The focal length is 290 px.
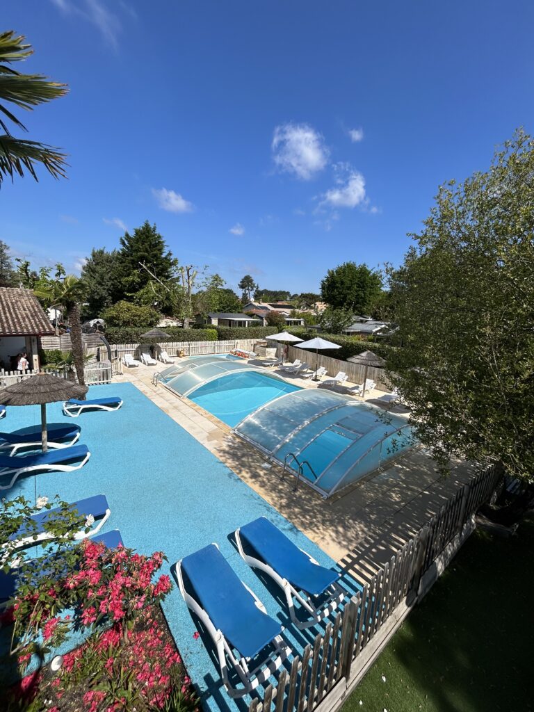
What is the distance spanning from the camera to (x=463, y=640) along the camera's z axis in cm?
427

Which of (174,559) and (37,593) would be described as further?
(174,559)

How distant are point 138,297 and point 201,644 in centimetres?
3852

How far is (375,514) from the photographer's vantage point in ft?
21.9

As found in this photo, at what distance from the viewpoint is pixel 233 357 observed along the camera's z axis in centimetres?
2659

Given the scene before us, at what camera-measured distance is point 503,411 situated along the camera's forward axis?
4.26m

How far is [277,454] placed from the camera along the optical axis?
880 centimetres

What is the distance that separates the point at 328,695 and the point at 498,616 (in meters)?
3.31

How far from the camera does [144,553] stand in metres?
5.35

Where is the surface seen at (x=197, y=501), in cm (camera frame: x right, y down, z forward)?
(-166, 345, 688)

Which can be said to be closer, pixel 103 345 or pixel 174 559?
pixel 174 559

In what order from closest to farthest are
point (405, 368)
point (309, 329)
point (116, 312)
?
point (405, 368)
point (116, 312)
point (309, 329)

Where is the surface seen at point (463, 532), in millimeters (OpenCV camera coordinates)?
(4107, 3700, 6074)

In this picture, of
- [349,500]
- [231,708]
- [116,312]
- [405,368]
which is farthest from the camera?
[116,312]

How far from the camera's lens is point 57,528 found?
156 inches

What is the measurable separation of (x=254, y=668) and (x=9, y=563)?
3979 mm

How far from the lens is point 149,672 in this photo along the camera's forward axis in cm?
341

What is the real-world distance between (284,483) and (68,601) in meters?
5.10

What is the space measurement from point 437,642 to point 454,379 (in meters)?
3.86

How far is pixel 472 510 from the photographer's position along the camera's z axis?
20.8ft

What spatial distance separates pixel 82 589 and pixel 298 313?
5670cm

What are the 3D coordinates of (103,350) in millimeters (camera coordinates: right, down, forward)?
(-12322, -445, 21859)

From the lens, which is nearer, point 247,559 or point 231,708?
point 231,708
